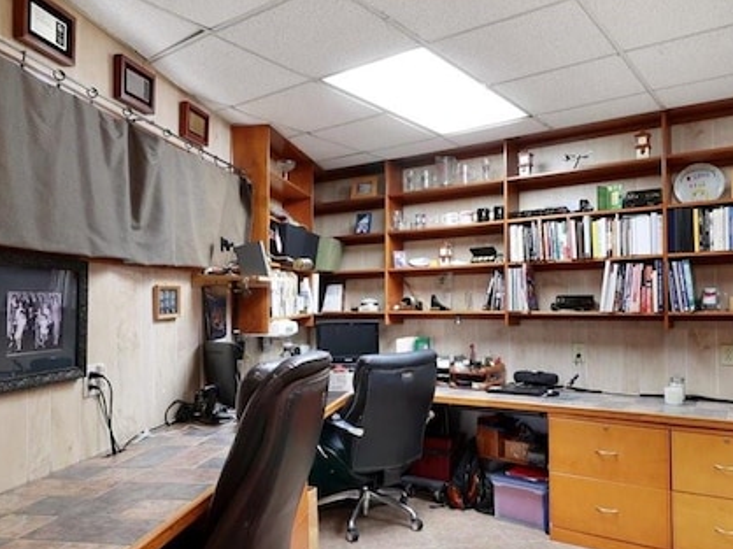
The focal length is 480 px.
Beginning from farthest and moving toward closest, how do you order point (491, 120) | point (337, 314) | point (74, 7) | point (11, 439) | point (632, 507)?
point (337, 314) → point (491, 120) → point (632, 507) → point (74, 7) → point (11, 439)

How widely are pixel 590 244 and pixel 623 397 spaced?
100cm

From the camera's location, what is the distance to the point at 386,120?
10.2 ft

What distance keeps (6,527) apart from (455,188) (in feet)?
10.6

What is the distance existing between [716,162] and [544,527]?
2432 mm

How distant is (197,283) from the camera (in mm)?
2662

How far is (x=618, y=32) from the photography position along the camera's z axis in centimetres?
218

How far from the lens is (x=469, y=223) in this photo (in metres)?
3.61

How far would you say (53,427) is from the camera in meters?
1.70

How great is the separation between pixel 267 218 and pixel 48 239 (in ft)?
5.11

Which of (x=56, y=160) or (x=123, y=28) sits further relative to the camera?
(x=123, y=28)

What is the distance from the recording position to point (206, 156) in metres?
2.76

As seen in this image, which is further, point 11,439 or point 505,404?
point 505,404

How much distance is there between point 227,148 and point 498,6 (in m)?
1.76

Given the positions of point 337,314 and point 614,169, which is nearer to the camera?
point 614,169

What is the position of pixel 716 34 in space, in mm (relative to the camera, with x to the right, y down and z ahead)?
(1501, -1024, 2184)

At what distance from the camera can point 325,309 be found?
4.11 m

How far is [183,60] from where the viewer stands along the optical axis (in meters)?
2.30

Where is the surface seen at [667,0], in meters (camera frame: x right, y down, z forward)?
(1.15, -1.04, 1.95)

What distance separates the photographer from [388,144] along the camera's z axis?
356 centimetres

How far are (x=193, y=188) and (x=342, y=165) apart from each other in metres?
1.74

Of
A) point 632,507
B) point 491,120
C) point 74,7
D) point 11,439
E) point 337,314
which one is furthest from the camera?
point 337,314

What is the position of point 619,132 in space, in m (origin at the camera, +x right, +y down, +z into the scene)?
(1.69, -0.94, 3.34)
